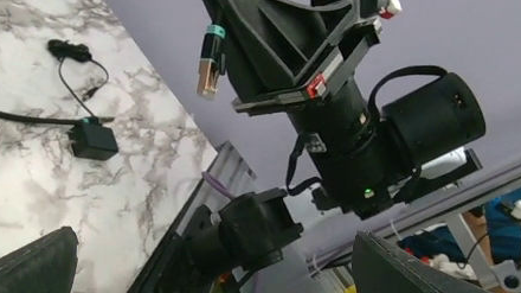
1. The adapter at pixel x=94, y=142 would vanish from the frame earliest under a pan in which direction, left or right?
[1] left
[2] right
[2]
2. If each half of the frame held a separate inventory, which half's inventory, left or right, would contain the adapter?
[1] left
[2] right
[1]
